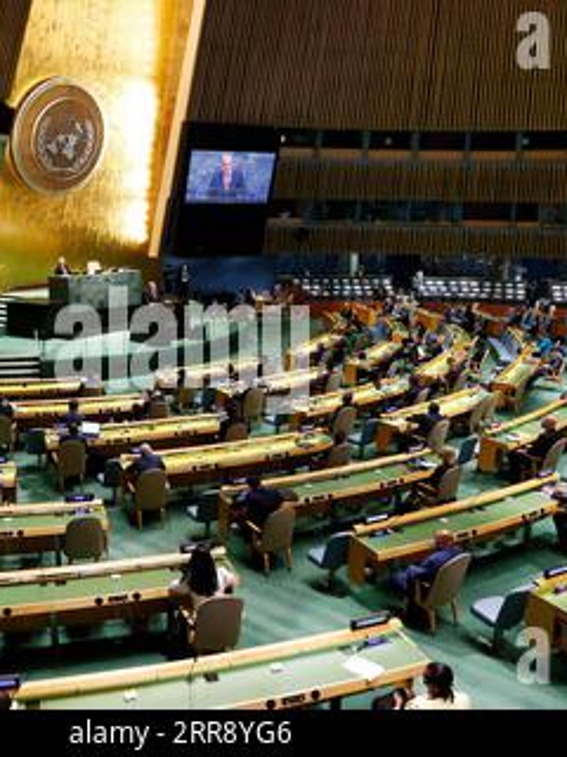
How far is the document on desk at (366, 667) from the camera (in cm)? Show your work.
Edge pixels: (345, 661), (381, 674)
Physical size: about 27.3 cm
Size in the image = sqrt((381 - 345)^2 + (674 - 661)^2) = 38 px
Focal length: about 820 px
Depth = focal length * physical size / size in the image = 820 * 27.3 / 38 = 589.1 cm
